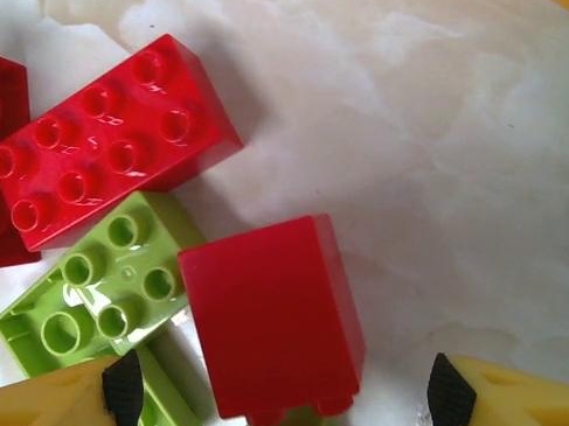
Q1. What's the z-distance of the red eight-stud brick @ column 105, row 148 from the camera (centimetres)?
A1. 12 centimetres.

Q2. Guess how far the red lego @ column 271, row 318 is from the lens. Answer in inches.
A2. 4 inches.

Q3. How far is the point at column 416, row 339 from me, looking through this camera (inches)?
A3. 5 inches.

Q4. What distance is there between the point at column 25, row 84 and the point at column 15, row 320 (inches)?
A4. 3 inches.

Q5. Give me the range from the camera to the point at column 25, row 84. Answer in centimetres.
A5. 15 centimetres.

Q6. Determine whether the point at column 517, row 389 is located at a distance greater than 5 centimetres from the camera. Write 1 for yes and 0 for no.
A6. 1

